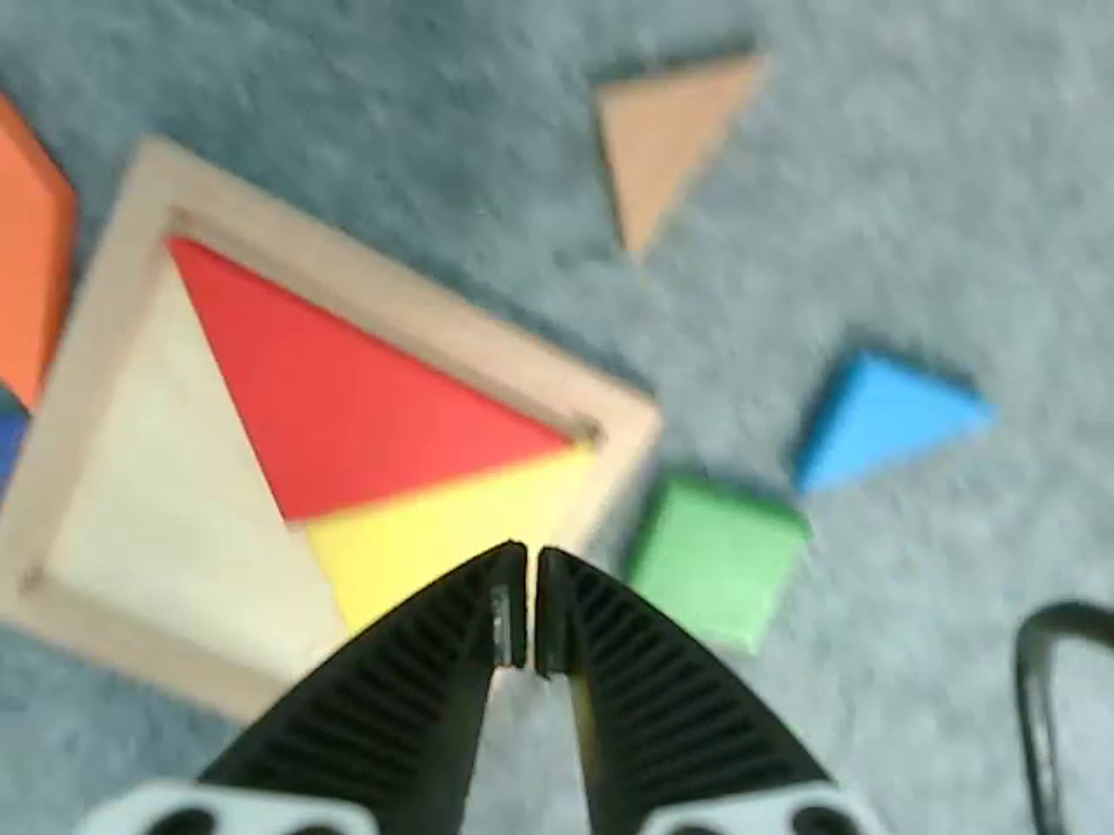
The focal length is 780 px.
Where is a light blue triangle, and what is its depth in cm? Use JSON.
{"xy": [878, 420], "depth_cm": 17.4}
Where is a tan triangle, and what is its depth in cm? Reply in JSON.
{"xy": [662, 133], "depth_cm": 15.7}
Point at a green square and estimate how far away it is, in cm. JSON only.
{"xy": [719, 561], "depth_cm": 18.4}
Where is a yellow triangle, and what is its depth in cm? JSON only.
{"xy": [442, 533], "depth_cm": 18.1}
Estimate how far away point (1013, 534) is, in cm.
19.2
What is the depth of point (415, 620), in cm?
10.2
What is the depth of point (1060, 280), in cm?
17.6
